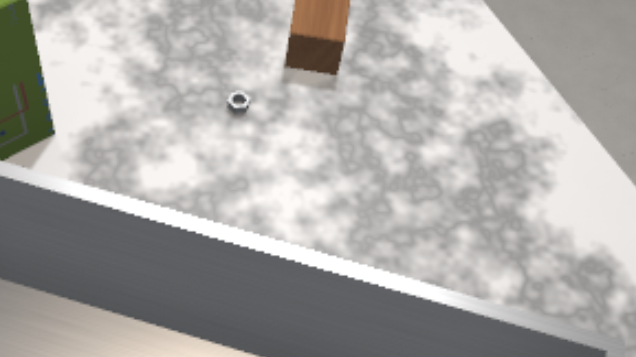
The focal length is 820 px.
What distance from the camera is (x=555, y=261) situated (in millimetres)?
380

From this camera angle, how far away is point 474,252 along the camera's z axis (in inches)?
14.81

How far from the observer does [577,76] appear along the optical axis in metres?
1.776

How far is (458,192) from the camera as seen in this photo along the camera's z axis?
39.4cm

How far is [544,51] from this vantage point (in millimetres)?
1804

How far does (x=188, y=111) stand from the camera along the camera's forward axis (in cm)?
39.9

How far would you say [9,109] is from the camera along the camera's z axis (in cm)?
34.6
